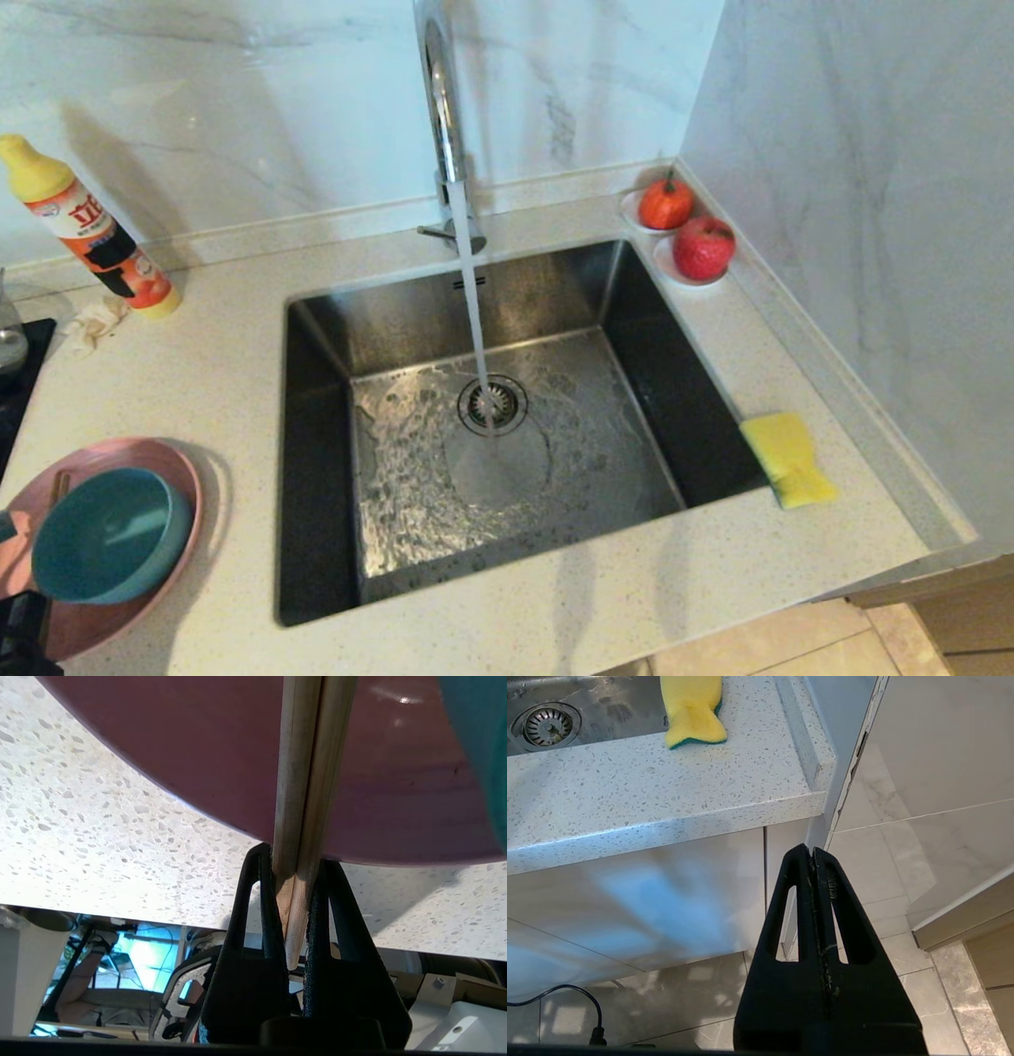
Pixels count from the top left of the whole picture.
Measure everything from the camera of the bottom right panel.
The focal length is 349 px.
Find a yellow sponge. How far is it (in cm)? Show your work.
Position in the image: (692, 711)
Edge pixels: (665, 712), (717, 707)
Span in pixels = sqrt((717 - 665)^2 + (712 - 707)^2) = 52 px
Actual span: about 4.8 cm
Distance from the camera = focal length * actual span / span in pixels = 349 * 4.8 / 52 = 32.2 cm
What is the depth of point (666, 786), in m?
0.30
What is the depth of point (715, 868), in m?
0.44
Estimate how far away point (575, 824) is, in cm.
28.2
